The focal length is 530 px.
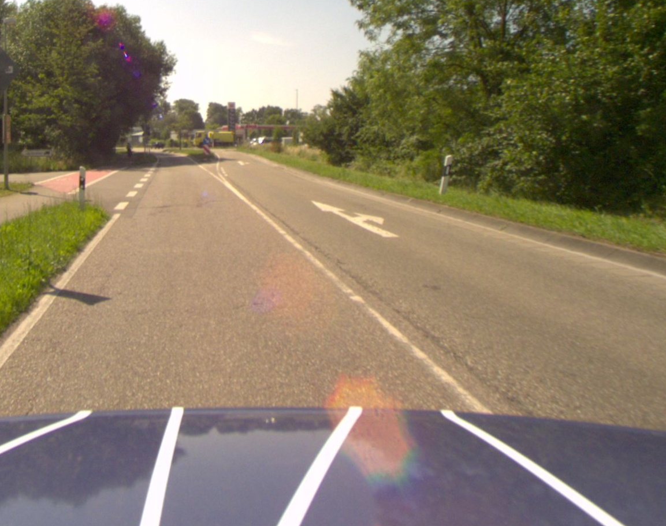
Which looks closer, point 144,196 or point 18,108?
point 144,196

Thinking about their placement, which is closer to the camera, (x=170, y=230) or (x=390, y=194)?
(x=170, y=230)

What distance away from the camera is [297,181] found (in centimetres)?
2011

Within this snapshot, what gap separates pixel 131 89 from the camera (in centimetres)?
3765

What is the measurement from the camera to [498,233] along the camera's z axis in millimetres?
9505

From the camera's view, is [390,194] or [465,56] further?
[465,56]

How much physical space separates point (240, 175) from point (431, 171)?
7.98m

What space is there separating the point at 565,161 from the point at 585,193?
2.53 ft

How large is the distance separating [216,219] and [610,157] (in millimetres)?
8257

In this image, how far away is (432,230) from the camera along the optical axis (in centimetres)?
1036

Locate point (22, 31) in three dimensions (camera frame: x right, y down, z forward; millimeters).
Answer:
(-24158, -17699, 34455)

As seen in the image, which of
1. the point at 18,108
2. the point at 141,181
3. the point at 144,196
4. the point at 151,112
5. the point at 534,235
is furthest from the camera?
the point at 151,112

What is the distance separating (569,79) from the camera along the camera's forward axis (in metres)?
11.9

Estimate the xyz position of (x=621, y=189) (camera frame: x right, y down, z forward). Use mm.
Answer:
(5655, -1690, 13042)

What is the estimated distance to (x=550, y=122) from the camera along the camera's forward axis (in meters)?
12.5

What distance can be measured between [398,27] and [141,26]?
36.8 metres

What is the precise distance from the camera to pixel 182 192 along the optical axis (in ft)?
52.7

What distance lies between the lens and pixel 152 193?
52.4ft

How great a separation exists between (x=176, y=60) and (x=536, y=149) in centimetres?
3784

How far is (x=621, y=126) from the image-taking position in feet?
41.3

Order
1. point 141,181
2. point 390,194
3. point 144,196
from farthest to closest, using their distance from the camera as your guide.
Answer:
point 141,181 → point 144,196 → point 390,194

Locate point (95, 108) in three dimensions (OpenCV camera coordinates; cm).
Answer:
(-1662, -1047, 3336)

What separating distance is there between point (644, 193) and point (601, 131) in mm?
1466
